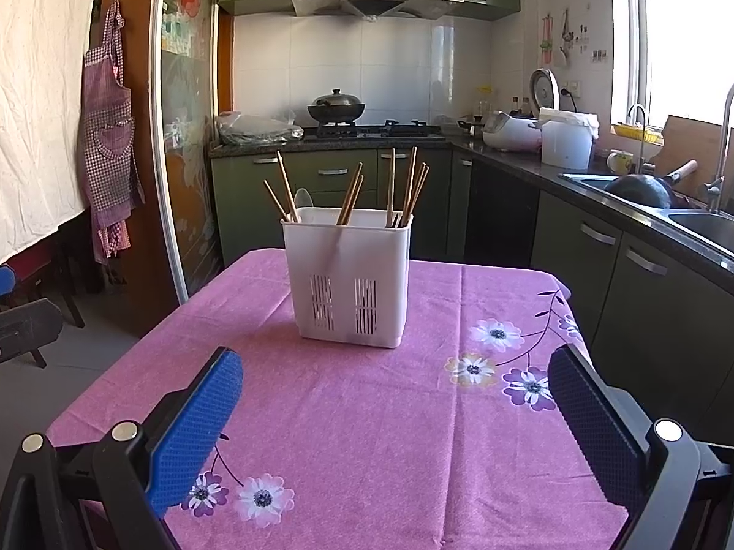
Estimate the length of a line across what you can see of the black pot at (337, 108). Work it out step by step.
Physical size ≈ 31.0 cm
Opposite edges: (307, 107), (364, 105)
Size in the image = sqrt((364 - 307)^2 + (107 - 105)^2) = 57 px
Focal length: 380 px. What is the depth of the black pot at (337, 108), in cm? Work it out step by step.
Distance = focal length * physical size / size in the image = 380 * 31.0 / 57 = 206.7 cm
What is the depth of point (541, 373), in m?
0.405
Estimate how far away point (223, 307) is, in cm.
53.3
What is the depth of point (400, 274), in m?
0.413
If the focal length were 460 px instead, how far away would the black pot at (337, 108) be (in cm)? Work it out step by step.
Distance = focal length * physical size / size in the image = 460 * 31.0 / 57 = 250.2 cm
